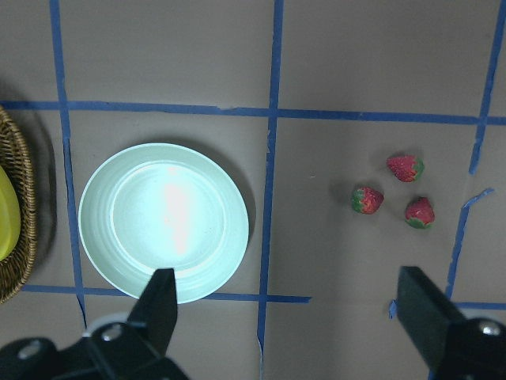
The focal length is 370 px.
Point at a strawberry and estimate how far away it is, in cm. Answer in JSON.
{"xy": [406, 168], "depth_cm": 40.6}
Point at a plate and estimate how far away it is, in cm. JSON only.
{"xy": [160, 207], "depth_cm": 44.3}
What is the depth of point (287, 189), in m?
0.443
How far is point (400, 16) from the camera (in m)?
0.391
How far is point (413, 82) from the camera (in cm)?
40.9
